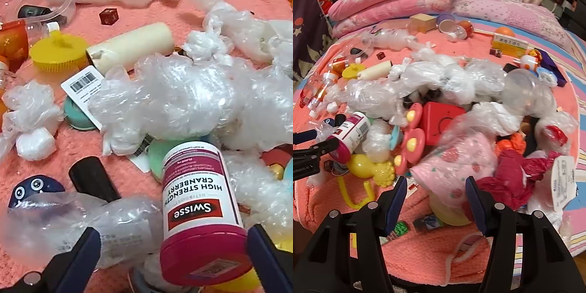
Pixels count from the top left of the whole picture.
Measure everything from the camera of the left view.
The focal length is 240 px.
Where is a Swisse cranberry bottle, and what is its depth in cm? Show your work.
Location: (201, 197)
Edge pixels: (162, 219), (238, 207)
Span in the image = sqrt((238 - 162)^2 + (219 - 207)^2) = 77 px
Real span ≈ 4.5 cm
Distance from the camera = focal length * real span / span in the image = 240 * 4.5 / 77 = 14.0 cm
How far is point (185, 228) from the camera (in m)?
0.125
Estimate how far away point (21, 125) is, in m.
0.189
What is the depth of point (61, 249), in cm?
13.6
